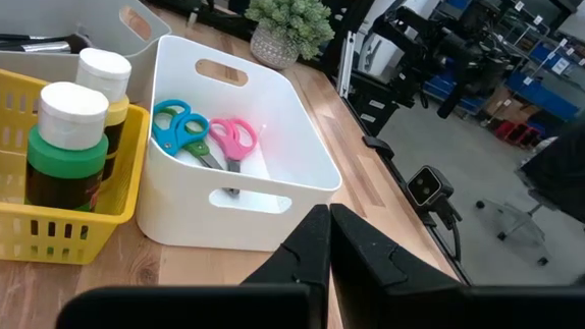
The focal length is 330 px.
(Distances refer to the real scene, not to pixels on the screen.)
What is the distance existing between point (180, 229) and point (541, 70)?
5689mm

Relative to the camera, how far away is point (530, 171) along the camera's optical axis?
2.272 meters

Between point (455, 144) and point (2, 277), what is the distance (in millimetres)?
4246

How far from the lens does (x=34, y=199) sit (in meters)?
0.172

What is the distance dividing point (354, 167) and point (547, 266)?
112.57 inches

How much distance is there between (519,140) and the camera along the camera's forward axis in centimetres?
484.7

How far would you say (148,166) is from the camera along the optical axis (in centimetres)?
20.1

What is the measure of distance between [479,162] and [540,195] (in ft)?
5.435

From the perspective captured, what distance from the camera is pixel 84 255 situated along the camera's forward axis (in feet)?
0.624

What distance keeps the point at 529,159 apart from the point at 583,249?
1.574 metres

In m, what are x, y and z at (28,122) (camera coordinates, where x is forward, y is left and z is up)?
(0.232, 0.183, 0.029)

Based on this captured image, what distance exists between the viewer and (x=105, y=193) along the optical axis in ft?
0.782

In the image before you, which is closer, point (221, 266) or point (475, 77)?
point (221, 266)

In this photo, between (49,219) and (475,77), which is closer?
(49,219)

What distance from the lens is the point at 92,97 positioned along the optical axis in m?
0.164

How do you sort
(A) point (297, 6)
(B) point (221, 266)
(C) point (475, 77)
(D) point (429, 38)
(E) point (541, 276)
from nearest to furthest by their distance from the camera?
(B) point (221, 266)
(A) point (297, 6)
(C) point (475, 77)
(D) point (429, 38)
(E) point (541, 276)

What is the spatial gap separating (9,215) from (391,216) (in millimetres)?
363

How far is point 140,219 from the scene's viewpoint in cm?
23.0

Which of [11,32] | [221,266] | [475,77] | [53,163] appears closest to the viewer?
[53,163]

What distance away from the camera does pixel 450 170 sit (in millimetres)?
3094

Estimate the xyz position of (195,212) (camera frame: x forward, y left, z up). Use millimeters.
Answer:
(216, 63, -31)

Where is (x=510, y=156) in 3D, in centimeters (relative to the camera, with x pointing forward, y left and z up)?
(462.4, -313.8, 11.7)

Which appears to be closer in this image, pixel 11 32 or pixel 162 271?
pixel 162 271
